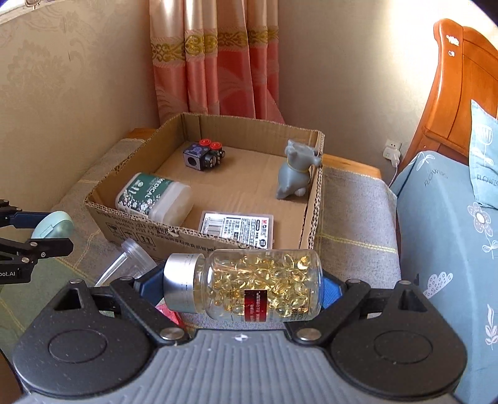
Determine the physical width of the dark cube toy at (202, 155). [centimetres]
About 6.5 centimetres
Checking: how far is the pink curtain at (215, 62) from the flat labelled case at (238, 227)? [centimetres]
About 44.2 centimetres
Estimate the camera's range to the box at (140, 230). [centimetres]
About 22.0 centimetres
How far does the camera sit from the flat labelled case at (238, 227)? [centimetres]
About 26.7 centimetres
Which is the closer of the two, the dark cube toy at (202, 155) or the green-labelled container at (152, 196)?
The green-labelled container
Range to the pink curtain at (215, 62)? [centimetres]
About 47.8 centimetres
